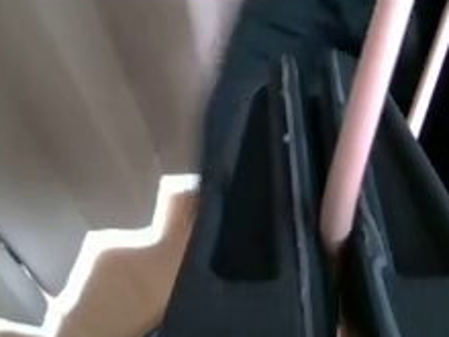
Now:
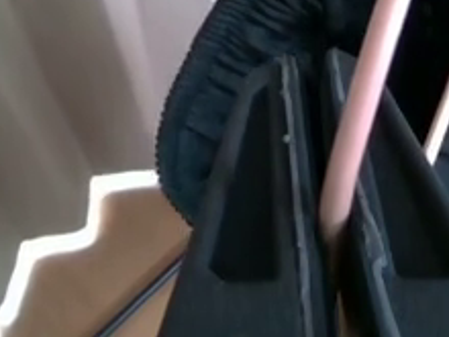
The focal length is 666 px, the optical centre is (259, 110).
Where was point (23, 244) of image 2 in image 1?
[89, 234]
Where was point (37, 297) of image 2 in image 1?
[98, 287]
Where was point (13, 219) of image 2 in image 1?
[80, 210]
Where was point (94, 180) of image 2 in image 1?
[164, 180]
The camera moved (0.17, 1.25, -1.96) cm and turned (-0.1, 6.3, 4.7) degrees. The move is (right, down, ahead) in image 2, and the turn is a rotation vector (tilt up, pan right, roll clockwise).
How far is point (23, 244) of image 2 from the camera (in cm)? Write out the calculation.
Same point in image 1: (89, 234)
Lens distortion: small
With the camera's turn undone = (89, 234) rotated by (0.1, -6.3, -4.7) degrees = (20, 254)
Disparity in y = 254 - 244 = 10 px
Pixels from centre = 254 - 110 = 144 px
Depth = (focal length × move down - pixels from centre × move ahead) / disparity = (666 × 1.25 - 144 × (-1.96)) / 10 = (832.5 - (-282.24)) / 10 = 1114.74 / 10 = 111.5 cm
